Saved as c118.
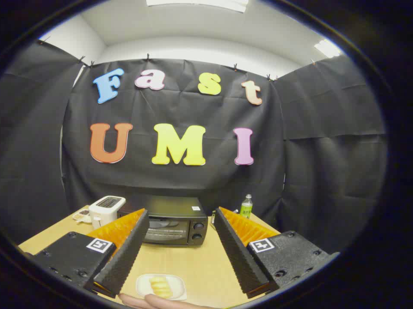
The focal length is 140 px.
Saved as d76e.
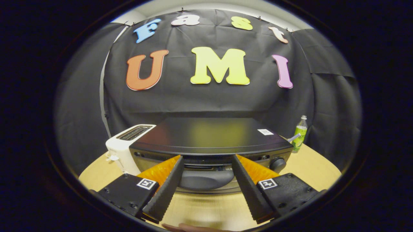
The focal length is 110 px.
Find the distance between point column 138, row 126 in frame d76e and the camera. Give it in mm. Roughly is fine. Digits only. 352
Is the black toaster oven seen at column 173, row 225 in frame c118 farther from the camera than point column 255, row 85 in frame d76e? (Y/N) N.
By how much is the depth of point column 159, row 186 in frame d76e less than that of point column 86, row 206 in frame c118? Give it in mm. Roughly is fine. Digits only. 513
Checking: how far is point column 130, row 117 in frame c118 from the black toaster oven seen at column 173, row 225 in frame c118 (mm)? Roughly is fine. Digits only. 829
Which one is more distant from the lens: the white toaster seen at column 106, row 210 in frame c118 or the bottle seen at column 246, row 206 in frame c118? bottle
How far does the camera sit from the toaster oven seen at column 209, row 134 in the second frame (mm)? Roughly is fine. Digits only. 214
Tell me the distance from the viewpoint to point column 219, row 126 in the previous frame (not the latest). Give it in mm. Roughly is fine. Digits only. 1002
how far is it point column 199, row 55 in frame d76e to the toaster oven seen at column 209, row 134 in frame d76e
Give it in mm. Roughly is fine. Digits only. 575
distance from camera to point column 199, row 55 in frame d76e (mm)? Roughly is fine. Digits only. 522
